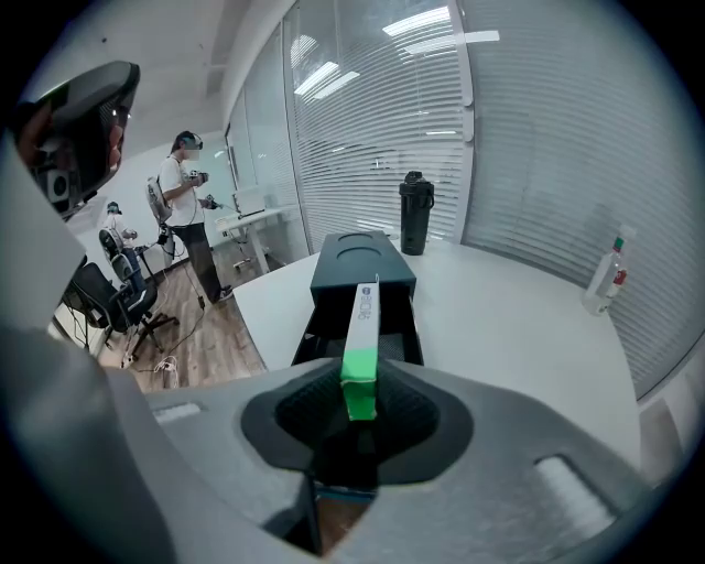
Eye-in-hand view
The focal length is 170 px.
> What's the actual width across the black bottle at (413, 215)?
6.9 centimeters
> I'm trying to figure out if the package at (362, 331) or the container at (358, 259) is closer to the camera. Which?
Pretty sure it's the package.
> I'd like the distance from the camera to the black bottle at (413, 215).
Approximately 38.4 centimeters.
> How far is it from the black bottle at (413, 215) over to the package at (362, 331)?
35.7 centimeters or so.
